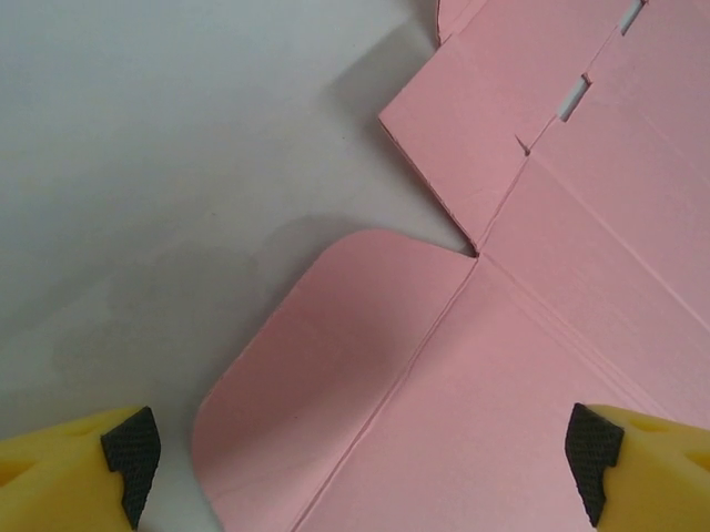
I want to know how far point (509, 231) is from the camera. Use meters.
Roughly 0.135 m from the viewpoint.
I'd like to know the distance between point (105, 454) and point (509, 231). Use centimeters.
It comes to 11.8 cm.
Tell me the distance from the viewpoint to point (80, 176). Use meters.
Roughly 0.095 m.
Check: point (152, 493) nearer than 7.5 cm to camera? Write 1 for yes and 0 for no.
0
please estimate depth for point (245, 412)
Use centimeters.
The camera is 10.5 cm from point (245, 412).
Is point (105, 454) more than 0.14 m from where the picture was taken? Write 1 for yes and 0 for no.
0
